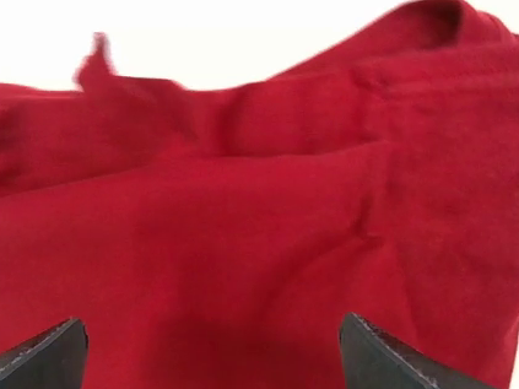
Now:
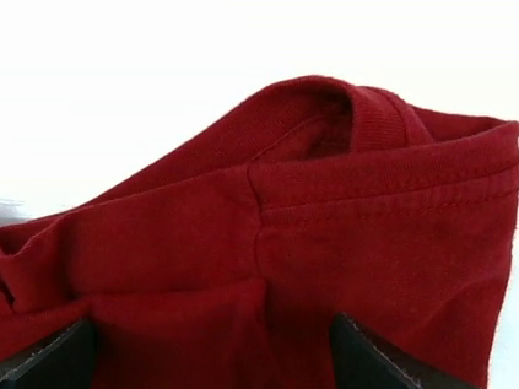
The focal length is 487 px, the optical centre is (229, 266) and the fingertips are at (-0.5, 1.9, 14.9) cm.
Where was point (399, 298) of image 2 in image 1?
[483, 164]
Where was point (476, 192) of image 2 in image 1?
out of view
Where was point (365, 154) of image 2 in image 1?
[463, 44]
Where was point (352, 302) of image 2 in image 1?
[447, 165]
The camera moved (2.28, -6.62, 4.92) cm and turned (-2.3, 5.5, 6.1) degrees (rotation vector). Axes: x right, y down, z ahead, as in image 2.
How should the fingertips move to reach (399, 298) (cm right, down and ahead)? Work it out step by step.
Same point in image 1: (483, 164)
Lens distortion: small
Corrected for the turn = (483, 164) rotated by (2.3, -5.5, -6.1) degrees = (416, 125)
Shift in y = 125 - 298 = -173 px
Pixels from centre = 125 - 266 = -141 px
Depth = (focal length * move down - pixels from centre * move ahead) / shift = (487 * (-6.62) - (-141) * 4.92) / (-173) = (-3223.94 - (-693.72)) / (-173) = -2530.22 / (-173) = 14.6 cm
Right of the camera = (x - centre x) * depth / focal length = (399 - 229) * 14.6 / 487 = 5.1 cm
Down from the camera = (y - centre y) * depth / focal length = (298 - 266) * 14.6 / 487 = 1.0 cm
Offset = (right, down, depth) - fingertips = (5.1, 1.0, 14.6) - (-0.5, 1.9, 14.9) = (5.6, -0.9, -0.3) cm
Between the fingers? no
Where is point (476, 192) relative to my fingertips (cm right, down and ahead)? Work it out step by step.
Same point in image 1: out of view, so can't triangulate
Depth: about 13.4 cm
Right of the camera = (x - centre x) * depth / focal length = (476 - 229) * 13.4 / 487 = 6.8 cm
Down from the camera = (y - centre y) * depth / focal length = (192 - 266) * 13.4 / 487 = -2.0 cm
Offset = (right, down, depth) - fingertips = (6.8, -2.0, 13.4) - (-0.5, 1.9, 14.9) = (7.3, -3.9, -1.5) cm
Between the fingers? no
